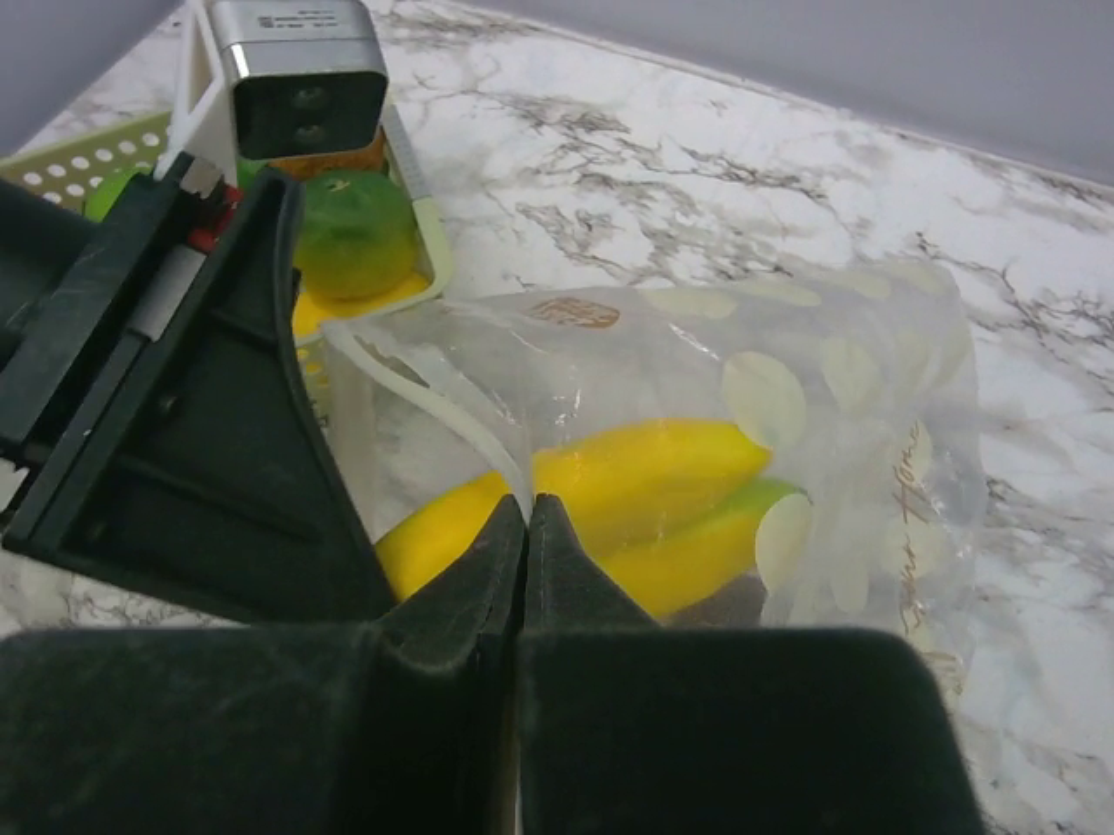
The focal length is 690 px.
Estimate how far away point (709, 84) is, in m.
0.497
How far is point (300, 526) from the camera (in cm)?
16.3
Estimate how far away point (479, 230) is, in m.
0.457
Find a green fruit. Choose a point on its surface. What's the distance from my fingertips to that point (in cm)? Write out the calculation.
Where the fingertips would meet: pixel (533, 511), depth ≈ 14.9 cm
Green fruit: pixel (357, 242), depth ≈ 32.8 cm
Forward = object depth − fingertip depth = 32.8 − 14.9 = 17.9 cm
Right of the fingertips ≈ -9.2 cm
Down from the fingertips ≈ -10.6 cm
Distance = √(forward² + right² + down²) = √(17.9² + (-9.2)² + (-10.6)²) = 22.7 cm
